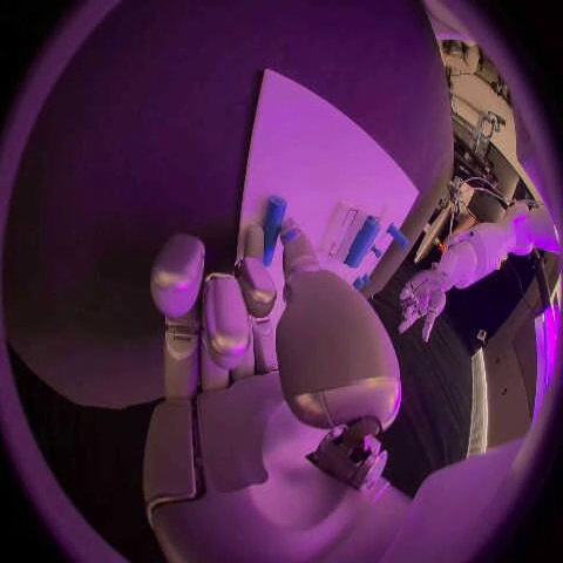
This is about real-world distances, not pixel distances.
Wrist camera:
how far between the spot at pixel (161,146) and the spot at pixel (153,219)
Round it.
about 4 cm
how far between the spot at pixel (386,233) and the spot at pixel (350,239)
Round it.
about 16 cm
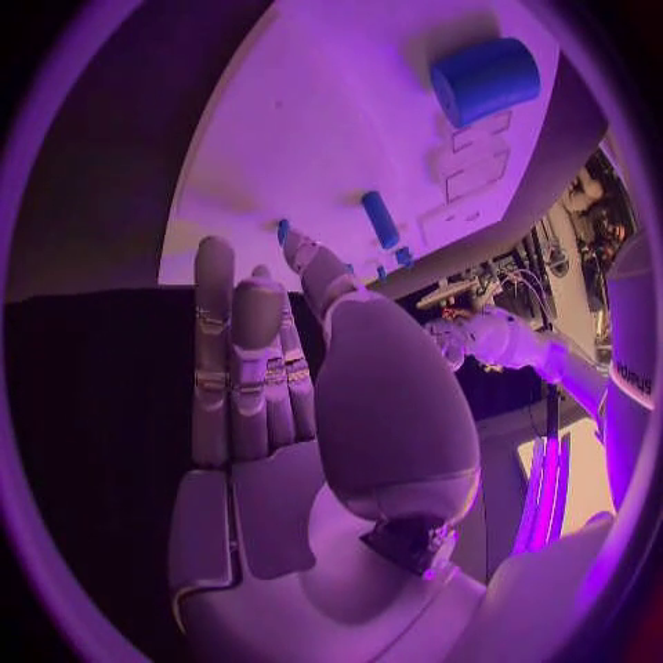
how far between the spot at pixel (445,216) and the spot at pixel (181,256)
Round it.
about 30 cm
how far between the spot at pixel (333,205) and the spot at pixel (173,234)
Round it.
about 13 cm
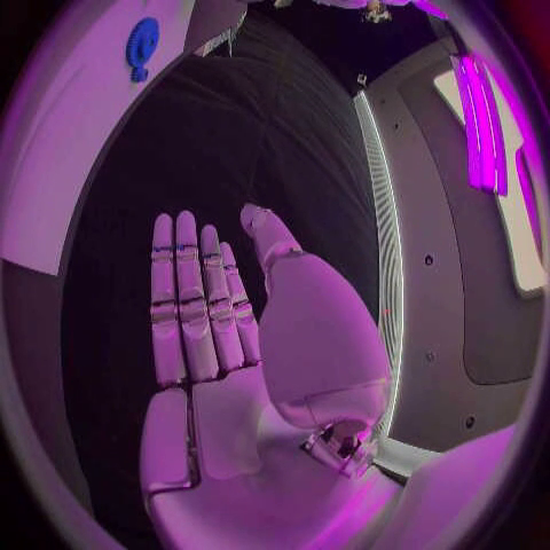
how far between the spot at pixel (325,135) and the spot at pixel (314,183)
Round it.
about 52 cm
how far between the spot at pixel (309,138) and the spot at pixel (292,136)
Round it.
about 18 cm
